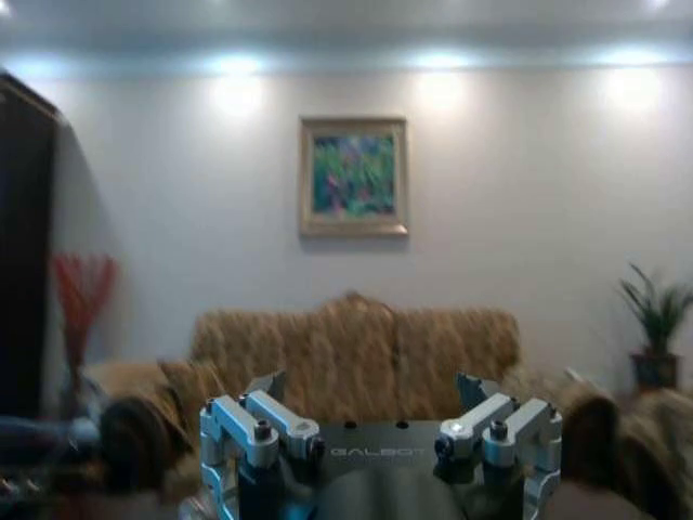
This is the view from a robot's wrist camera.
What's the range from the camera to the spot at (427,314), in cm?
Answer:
218.6 centimeters
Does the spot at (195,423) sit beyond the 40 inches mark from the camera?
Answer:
yes
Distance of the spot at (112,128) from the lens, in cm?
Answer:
259.4 centimeters
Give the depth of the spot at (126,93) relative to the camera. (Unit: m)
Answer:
2.623 meters
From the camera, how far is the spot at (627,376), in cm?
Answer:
238.6 centimeters
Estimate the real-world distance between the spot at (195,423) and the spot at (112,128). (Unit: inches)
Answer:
76.0 inches
